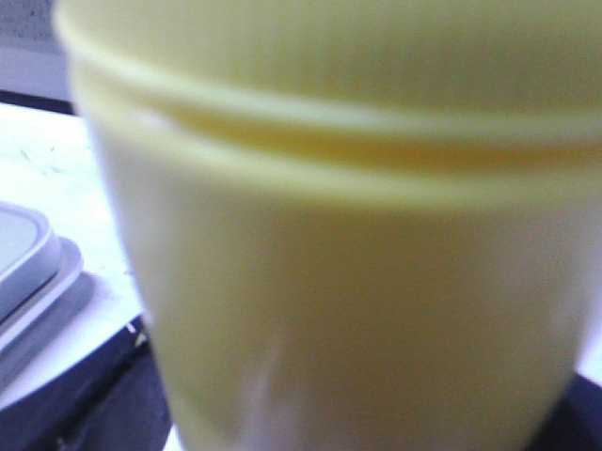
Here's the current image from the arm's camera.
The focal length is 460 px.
Query: Describe the move, relative to the hand, that would put the fingertips at the bottle seen at (357, 283). I need it in centimeters. A rough figure will do. Digits only. Count right and up and forward as positive.
Result: [1, 3, -2]
Query: From the jaws, how far left or right is the scale seen at (33, 272)? I need it in centimeters. A rough figure will do. Digits only. Count right as positive.
Result: -11
Query: How far ahead of the fingertips is the scale seen at (33, 272), measured along the gripper's pointing direction? I need it in centimeters. A rough figure will do. Digits only.
Result: 6
